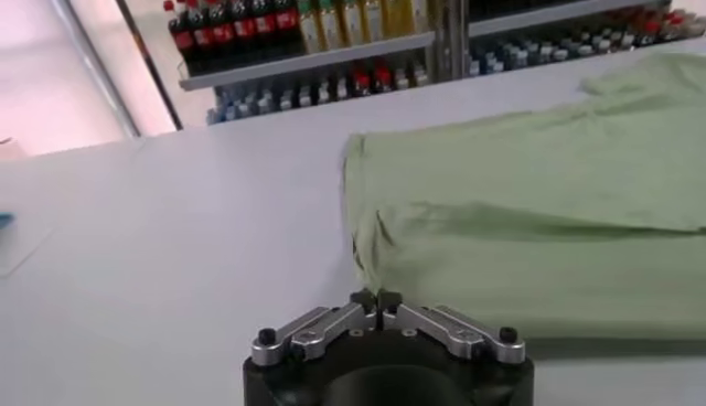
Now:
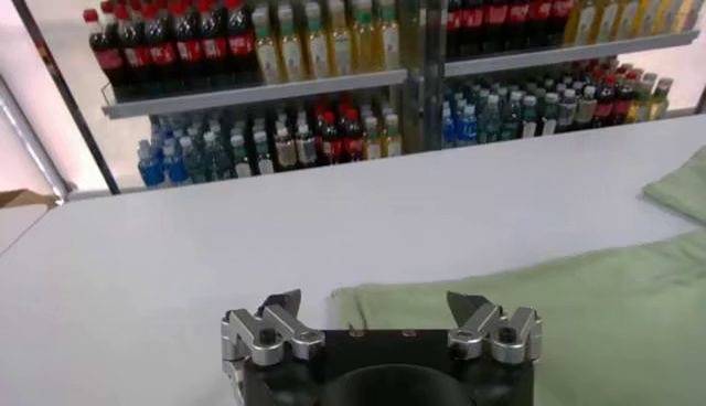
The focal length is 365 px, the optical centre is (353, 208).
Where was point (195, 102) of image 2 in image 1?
[251, 72]
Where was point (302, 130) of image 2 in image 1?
[341, 94]
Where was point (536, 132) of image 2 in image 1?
hidden
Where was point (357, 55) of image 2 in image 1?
[388, 22]
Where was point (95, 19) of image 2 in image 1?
[171, 8]
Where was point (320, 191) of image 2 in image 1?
[331, 117]
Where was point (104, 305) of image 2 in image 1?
[189, 181]
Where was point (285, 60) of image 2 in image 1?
[324, 30]
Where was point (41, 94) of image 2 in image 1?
[131, 77]
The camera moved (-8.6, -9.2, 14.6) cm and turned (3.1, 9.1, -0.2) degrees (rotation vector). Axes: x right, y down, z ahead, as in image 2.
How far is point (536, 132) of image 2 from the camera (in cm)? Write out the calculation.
In image 1: hidden, so can't triangulate
Depth ≈ 130.6 cm
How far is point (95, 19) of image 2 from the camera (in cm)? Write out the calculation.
In image 1: (171, 8)
Lens distortion: small
Corrected for the turn = (171, 8) rotated by (-3.1, -9.1, 0.2) degrees = (99, 14)
Shift in y = 14 − 19 = -5 px, too small to triangulate
Depth ≈ 94.9 cm
